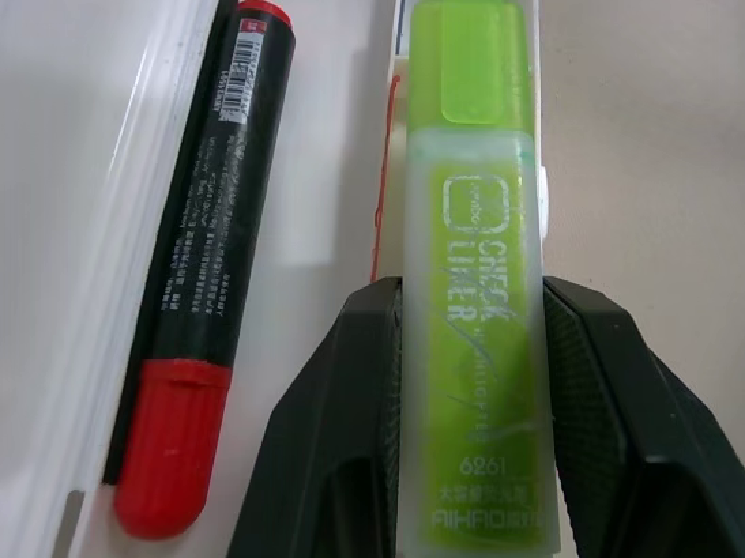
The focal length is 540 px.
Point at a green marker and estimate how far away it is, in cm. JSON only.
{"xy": [477, 482], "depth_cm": 7.9}
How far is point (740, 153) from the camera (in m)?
0.14
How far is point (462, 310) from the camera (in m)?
0.09
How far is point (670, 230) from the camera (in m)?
0.14
